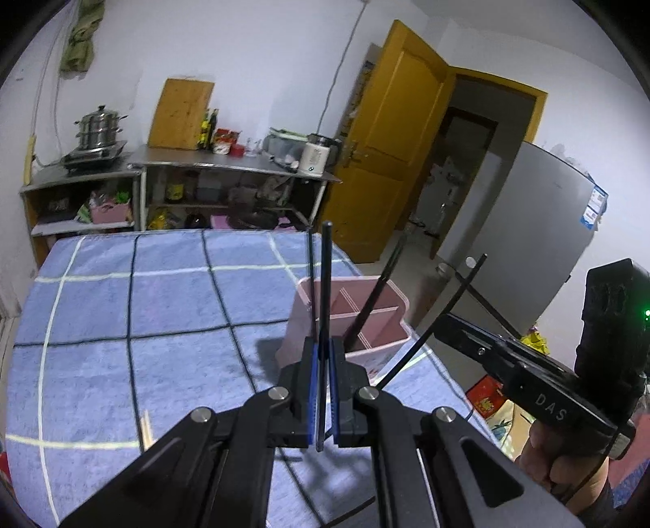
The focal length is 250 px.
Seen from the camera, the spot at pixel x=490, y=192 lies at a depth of 223.0 centimeters.
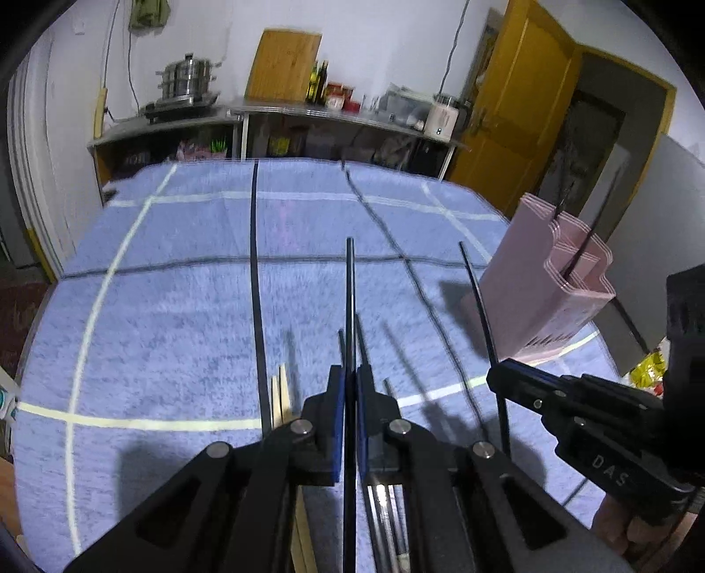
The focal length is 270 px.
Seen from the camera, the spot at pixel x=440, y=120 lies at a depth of 102.4 centimeters.
